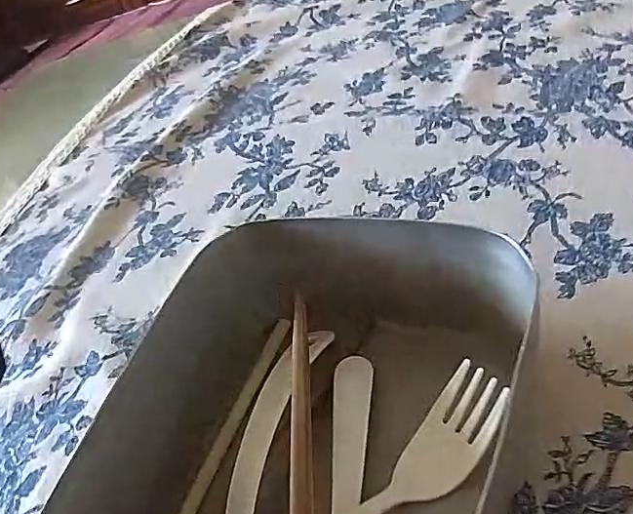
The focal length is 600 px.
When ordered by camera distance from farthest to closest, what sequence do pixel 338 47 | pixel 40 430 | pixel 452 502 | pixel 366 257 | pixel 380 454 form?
1. pixel 338 47
2. pixel 40 430
3. pixel 366 257
4. pixel 380 454
5. pixel 452 502

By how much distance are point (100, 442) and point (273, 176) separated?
21.2cm

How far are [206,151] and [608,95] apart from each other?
26.1 cm

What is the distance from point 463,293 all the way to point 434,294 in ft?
0.04

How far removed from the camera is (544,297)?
0.749 ft

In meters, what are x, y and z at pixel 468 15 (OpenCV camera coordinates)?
(0.124, -0.208, 0.466)

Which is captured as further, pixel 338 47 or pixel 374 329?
pixel 338 47

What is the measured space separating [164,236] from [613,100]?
0.911 feet

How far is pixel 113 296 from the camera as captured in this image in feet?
1.04

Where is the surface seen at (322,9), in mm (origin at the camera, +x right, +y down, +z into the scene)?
(7, -251, 569)

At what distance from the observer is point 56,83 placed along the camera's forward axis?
2.408 ft

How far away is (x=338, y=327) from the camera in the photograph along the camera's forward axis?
23.8 centimetres

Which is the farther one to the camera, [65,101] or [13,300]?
[65,101]

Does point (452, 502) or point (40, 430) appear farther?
point (40, 430)

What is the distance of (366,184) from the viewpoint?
0.32m

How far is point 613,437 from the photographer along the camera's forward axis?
0.18m

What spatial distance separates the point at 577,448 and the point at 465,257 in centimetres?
7.3

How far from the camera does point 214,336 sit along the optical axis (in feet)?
0.73

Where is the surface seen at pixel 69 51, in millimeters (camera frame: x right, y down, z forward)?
(-609, -556, 1390)

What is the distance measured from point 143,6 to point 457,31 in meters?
1.32

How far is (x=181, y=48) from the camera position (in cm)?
61.7

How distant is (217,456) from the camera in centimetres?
21.3

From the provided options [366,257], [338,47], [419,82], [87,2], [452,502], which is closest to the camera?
[452,502]
